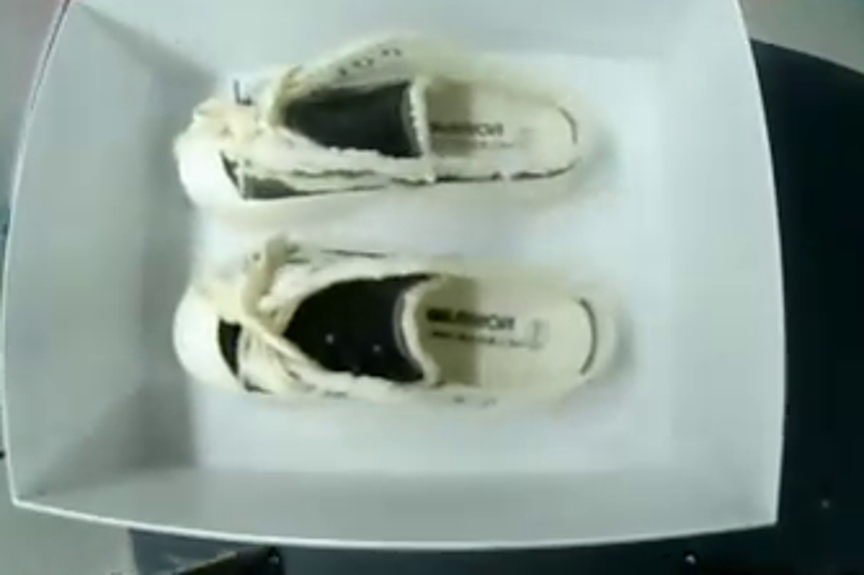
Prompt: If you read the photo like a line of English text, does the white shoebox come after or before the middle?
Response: after

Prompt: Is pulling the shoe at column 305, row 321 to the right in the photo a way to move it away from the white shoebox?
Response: no

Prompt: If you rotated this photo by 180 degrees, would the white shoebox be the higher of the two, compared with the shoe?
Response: yes

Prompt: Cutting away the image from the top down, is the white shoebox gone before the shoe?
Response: no

